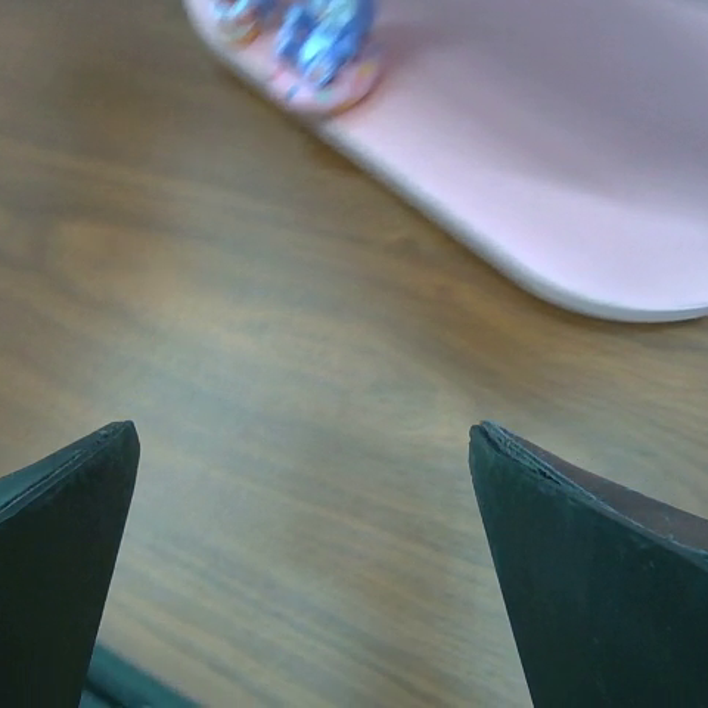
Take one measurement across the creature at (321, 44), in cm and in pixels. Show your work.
Actual size ≈ 4.4 cm
Edges: (278, 44), (365, 44)
Apparent size = 365 − 278 = 87 px
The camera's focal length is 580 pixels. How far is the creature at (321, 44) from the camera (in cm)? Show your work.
Depth = focal length × actual size ÷ apparent size = 580 × 4.4 ÷ 87 = 29.3 cm
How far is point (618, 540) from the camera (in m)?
0.078
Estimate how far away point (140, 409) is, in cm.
31.4
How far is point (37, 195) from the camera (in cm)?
36.8
